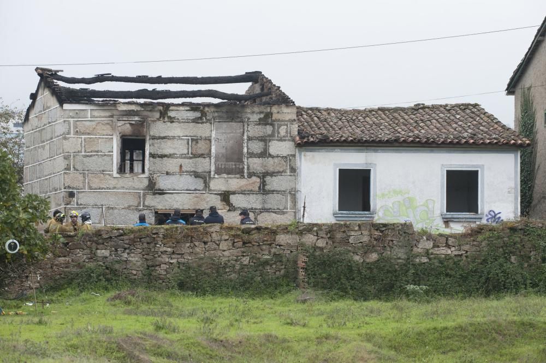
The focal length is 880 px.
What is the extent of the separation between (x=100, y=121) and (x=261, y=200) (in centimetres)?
458

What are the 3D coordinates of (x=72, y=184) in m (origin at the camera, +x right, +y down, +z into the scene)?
(-5.07, 0.07, 22.19)

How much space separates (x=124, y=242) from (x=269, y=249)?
2.85m

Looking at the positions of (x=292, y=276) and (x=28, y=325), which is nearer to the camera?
(x=28, y=325)

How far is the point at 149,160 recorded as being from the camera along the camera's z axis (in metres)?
22.4

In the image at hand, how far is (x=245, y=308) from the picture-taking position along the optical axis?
1552cm

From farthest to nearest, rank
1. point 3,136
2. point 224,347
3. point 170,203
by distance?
1. point 3,136
2. point 170,203
3. point 224,347

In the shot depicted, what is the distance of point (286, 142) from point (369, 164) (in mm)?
2270

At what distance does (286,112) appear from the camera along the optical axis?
75.1 ft

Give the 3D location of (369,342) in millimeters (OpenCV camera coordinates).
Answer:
(1461, 2428, 13211)

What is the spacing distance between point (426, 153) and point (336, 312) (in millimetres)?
9027

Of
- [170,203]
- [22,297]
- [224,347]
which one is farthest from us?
[170,203]

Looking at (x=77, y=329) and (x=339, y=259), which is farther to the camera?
(x=339, y=259)

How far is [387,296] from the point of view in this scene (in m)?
17.1

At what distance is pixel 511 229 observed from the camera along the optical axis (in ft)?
58.1

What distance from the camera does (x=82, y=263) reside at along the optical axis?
672 inches

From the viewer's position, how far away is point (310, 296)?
16531mm

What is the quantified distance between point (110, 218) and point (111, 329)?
9.54m

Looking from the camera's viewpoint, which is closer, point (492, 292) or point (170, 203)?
point (492, 292)

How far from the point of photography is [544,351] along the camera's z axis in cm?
1312

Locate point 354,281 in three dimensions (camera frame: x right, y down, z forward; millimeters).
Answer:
(1596, 1965, 17141)

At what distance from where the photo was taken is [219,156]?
22.6 metres

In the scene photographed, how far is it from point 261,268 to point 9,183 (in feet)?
16.9
